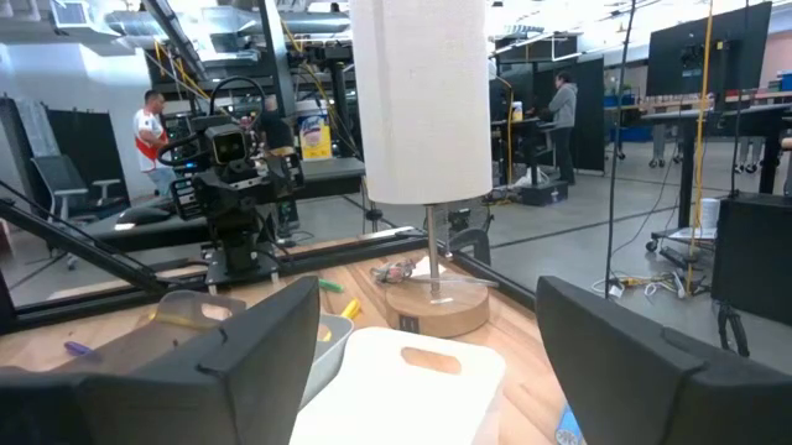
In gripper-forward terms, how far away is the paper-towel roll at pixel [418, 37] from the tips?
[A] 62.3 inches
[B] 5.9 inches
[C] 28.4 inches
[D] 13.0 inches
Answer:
D
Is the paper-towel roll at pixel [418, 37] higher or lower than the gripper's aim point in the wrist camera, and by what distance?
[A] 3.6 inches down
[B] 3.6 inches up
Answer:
B
